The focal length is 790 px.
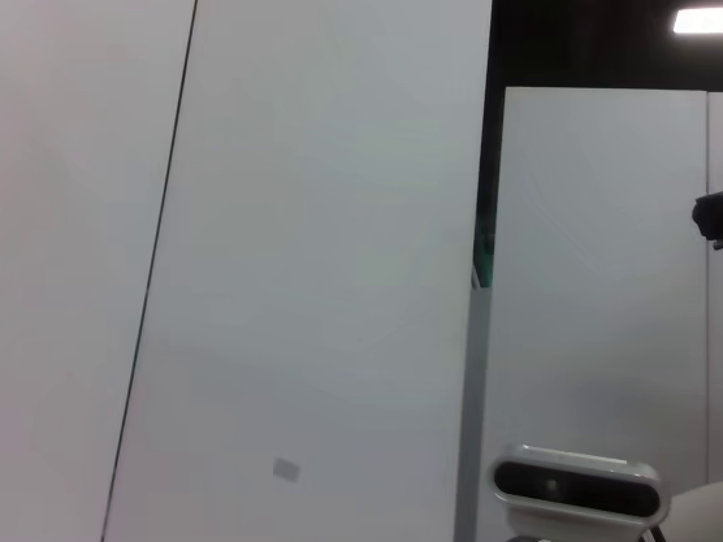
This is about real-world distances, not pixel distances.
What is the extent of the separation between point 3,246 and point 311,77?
51.0 centimetres

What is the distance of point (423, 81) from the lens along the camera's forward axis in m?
1.101

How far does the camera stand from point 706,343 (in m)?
1.355

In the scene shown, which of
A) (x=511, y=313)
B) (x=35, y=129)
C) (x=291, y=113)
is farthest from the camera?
(x=511, y=313)

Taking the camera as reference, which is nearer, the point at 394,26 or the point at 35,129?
the point at 35,129

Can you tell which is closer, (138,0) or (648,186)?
(138,0)

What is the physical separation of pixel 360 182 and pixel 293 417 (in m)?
0.322

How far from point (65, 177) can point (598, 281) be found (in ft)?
3.091

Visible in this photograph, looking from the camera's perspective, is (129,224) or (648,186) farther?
(648,186)

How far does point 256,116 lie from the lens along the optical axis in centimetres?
108.6

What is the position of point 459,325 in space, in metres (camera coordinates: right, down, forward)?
(0.120, 0.067, 0.972)

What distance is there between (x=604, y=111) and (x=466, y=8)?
522 millimetres

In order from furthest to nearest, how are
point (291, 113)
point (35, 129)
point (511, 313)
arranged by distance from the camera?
point (511, 313)
point (291, 113)
point (35, 129)

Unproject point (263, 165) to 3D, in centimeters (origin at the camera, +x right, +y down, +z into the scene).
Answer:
(-13.2, -14.2, 106.2)

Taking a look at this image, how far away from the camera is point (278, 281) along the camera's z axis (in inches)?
39.58

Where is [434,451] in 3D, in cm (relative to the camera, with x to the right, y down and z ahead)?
(8.5, 21.1, 92.7)

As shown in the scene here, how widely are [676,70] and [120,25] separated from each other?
3730mm

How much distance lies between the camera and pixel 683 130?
1.505m

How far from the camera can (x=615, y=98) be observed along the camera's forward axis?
1.553 meters

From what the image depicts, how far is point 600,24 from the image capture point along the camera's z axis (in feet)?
12.933

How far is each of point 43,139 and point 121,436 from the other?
35.9 cm

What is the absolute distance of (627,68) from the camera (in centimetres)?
419.3

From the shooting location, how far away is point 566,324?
1.395 meters
